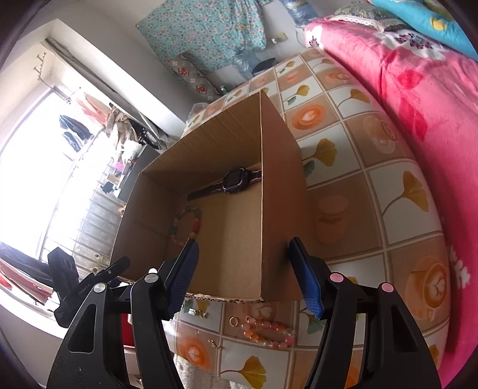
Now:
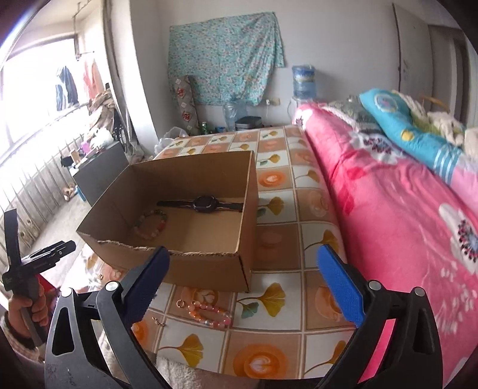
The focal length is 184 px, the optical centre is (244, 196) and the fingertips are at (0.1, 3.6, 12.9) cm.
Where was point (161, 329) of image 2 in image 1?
[220, 352]
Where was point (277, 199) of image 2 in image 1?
[324, 142]
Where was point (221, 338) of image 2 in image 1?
[286, 360]
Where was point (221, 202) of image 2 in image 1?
[254, 172]
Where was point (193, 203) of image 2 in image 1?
[222, 185]
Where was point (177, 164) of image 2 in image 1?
[185, 146]
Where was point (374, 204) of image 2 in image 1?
[452, 119]
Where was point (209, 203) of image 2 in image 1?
[240, 178]
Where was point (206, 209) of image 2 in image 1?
[237, 187]
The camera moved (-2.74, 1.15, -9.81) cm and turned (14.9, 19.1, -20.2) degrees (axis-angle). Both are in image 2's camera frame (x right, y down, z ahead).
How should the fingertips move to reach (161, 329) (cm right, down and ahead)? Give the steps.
Same point in image 1: (220, 352)
Lens distortion: too large to triangulate
Depth ≈ 17.8 cm
Right of the camera ≈ -11.0 cm
Down from the camera ≈ 17.8 cm
From the fingertips = (right, down, depth) − fingertips = (-11.0, 17.8, 17.8) − (0.1, 3.6, 12.9) = (-11.1, 14.2, 4.9) cm
Would the fingertips close on that exact spot? no
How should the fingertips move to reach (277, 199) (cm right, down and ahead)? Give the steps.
Same point in image 1: (324, 142)
Lens distortion: too large to triangulate
Depth ≈ 35.4 cm
Right of the camera ≈ 6.5 cm
Down from the camera ≈ 0.5 cm
From the fingertips = (right, down, depth) − fingertips = (6.5, 0.5, 35.4) − (0.1, 3.6, 12.9) = (6.4, -3.1, 22.5) cm
Would the fingertips close on that exact spot? no
